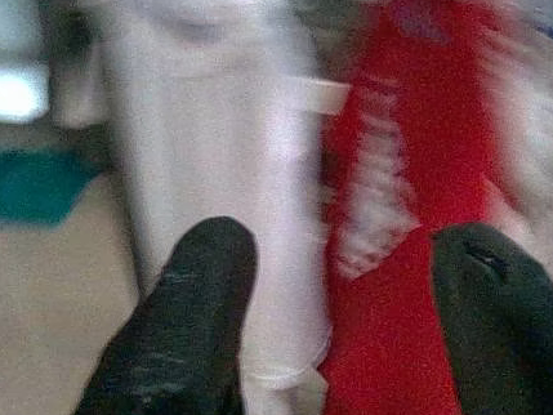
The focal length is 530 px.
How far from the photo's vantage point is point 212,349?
0.214ft

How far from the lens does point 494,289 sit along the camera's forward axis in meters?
0.074

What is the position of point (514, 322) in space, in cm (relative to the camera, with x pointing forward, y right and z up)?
(6.9, 3.2, -1.6)

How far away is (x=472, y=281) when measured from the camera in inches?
3.14

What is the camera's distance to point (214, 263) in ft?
0.263

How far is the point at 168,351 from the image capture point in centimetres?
6.5

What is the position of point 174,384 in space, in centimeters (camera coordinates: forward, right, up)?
(6.1, -1.2, -2.0)

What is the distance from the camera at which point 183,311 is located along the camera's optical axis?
70 mm

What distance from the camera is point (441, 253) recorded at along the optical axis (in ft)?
0.304

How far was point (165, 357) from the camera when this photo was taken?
64 mm

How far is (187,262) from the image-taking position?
0.081 meters
